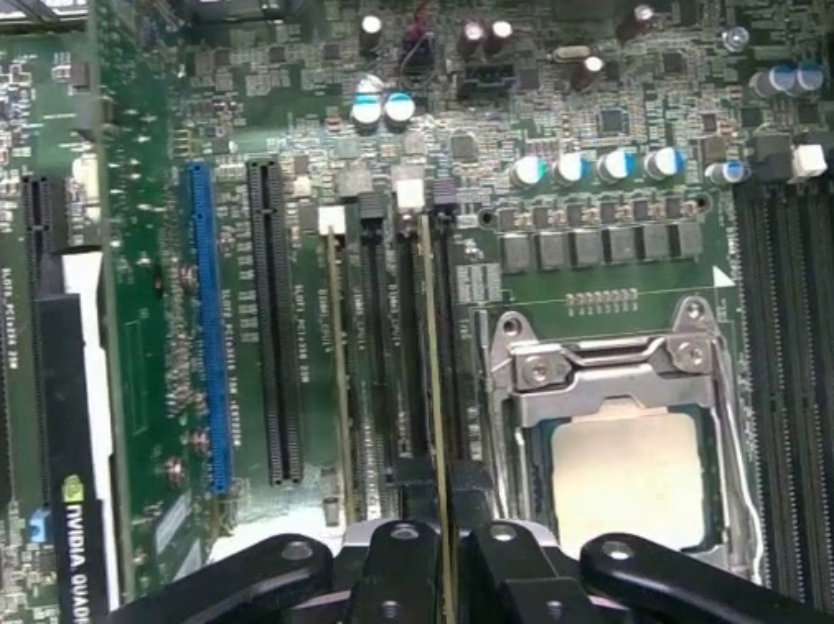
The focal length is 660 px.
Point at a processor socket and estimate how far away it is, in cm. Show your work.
Position in the image: (618, 451)
Edges: (486, 456), (739, 435)
Size in the image = sqrt((739 - 486)^2 + (456 - 435)^2) = 254 px
Physical size: about 7.5 cm
Depth = focal length * physical size / size in the image = 660 * 7.5 / 254 = 19.5 cm
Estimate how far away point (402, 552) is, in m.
0.102
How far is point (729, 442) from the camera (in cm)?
19.3
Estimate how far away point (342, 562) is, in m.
0.102
